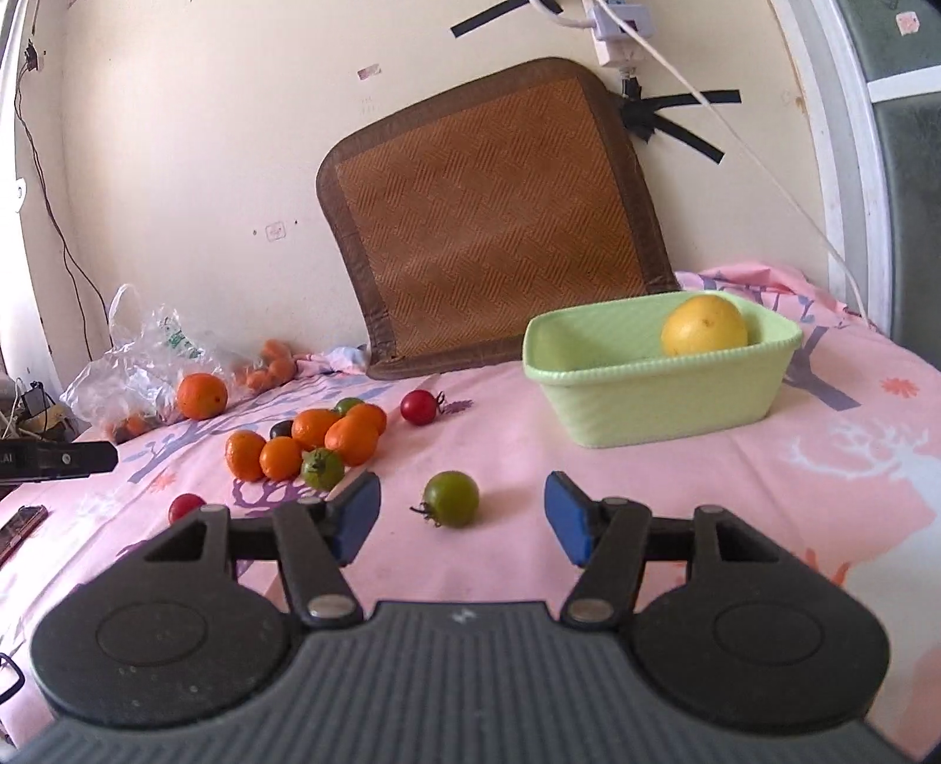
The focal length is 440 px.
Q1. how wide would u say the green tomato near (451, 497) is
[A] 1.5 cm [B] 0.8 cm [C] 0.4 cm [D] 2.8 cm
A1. D

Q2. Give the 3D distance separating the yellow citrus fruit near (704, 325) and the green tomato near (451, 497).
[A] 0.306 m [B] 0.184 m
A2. B

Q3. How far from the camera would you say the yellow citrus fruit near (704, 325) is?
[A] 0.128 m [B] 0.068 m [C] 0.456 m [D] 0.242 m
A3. D

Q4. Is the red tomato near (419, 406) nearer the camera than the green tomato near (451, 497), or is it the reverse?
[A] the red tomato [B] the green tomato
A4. B

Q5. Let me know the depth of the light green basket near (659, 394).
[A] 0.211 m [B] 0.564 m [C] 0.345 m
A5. A

